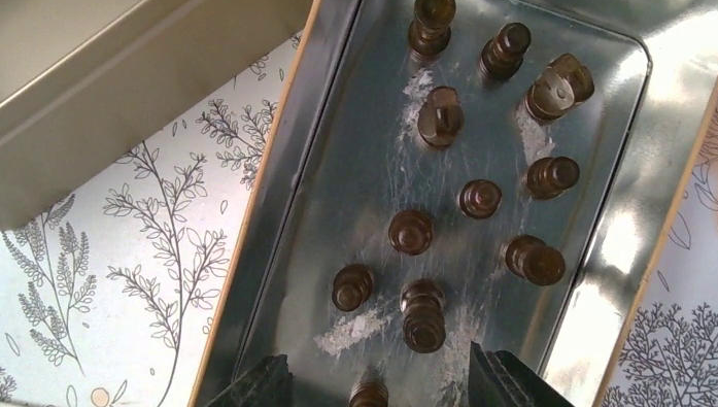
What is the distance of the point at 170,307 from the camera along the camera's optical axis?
185mm

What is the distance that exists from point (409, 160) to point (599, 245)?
79mm

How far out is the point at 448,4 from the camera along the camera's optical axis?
0.467 feet

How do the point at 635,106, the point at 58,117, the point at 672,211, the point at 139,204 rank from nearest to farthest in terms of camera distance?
1. the point at 672,211
2. the point at 58,117
3. the point at 635,106
4. the point at 139,204

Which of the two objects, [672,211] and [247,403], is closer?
[247,403]

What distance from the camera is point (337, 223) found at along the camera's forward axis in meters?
0.177

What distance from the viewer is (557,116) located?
15.5 centimetres

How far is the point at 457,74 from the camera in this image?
17.3 centimetres

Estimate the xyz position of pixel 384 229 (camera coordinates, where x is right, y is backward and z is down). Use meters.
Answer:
(0.010, -0.175, 0.010)

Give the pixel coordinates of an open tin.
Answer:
[287,175]

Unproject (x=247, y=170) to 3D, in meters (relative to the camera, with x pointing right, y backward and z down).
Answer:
(-0.045, -0.182, -0.013)

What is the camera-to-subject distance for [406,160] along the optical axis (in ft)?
0.572

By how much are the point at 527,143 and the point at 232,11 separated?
0.115 meters

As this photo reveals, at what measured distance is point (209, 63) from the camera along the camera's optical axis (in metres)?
0.163

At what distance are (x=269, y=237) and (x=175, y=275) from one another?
0.048 meters

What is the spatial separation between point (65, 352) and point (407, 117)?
174 mm

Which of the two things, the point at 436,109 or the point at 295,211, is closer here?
the point at 436,109

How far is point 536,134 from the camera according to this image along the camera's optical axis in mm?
169
